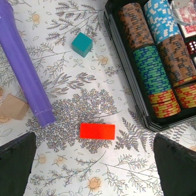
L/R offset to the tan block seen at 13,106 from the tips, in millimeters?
Left by 121 millimeters.
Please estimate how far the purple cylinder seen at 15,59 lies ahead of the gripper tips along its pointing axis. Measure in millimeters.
174 millimeters.
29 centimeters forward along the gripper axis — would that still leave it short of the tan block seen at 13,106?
No.
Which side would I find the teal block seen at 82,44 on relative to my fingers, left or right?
Left.
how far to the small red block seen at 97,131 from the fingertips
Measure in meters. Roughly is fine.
0.16 meters.
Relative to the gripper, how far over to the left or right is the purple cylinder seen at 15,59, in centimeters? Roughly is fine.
Left by 12 centimeters.
